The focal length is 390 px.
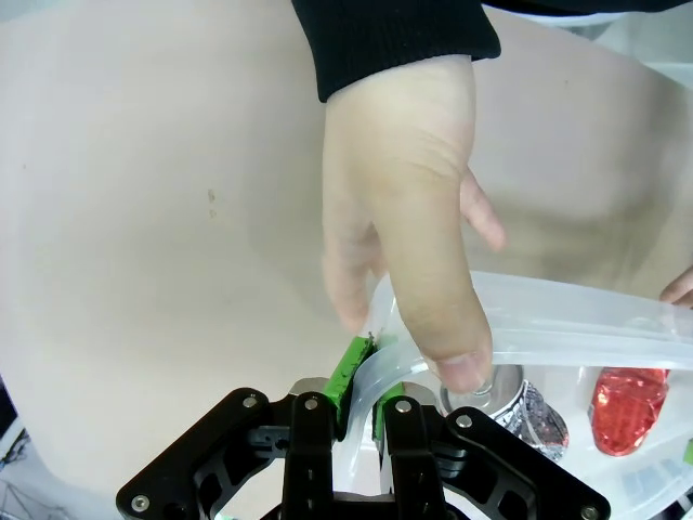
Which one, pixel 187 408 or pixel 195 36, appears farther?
pixel 187 408

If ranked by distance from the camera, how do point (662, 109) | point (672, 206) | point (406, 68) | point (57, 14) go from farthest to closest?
1. point (672, 206)
2. point (662, 109)
3. point (57, 14)
4. point (406, 68)

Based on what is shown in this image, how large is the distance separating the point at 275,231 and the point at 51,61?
26.0 cm

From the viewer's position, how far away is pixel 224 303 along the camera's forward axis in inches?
12.77

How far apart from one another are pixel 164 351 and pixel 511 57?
39.9cm

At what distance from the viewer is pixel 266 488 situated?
414 millimetres

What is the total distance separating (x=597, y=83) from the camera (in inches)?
10.61

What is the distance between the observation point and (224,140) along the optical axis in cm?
27.7

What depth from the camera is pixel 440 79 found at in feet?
0.40

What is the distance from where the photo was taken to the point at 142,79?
25.5cm

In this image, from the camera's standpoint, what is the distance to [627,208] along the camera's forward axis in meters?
0.31

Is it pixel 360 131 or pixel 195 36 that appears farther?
pixel 195 36

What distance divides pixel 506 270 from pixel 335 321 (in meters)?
0.16

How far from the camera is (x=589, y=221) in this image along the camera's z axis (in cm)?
31.5

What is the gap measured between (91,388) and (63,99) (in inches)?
11.73

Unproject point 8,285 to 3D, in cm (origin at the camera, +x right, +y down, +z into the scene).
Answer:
(-36.0, 2.1, 30.6)

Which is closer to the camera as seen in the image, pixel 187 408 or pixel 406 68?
pixel 406 68

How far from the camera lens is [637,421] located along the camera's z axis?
0.24m

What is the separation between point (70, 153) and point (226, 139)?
0.15m

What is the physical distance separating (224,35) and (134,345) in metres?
0.29

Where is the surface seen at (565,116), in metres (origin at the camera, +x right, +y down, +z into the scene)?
(0.186, -0.126, 0.280)

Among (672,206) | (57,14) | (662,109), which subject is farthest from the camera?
(672,206)

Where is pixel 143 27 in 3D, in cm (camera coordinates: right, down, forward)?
(-15.9, -18.7, 23.9)
